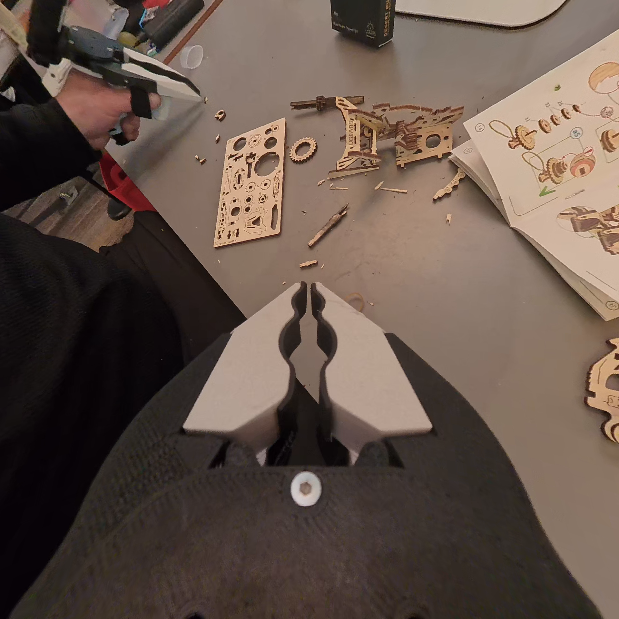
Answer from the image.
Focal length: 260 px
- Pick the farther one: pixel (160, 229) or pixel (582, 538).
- Pixel (160, 229) is the farther one.
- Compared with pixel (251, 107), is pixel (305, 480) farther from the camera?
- No
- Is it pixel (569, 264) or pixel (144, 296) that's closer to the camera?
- Pretty sure it's pixel (569, 264).
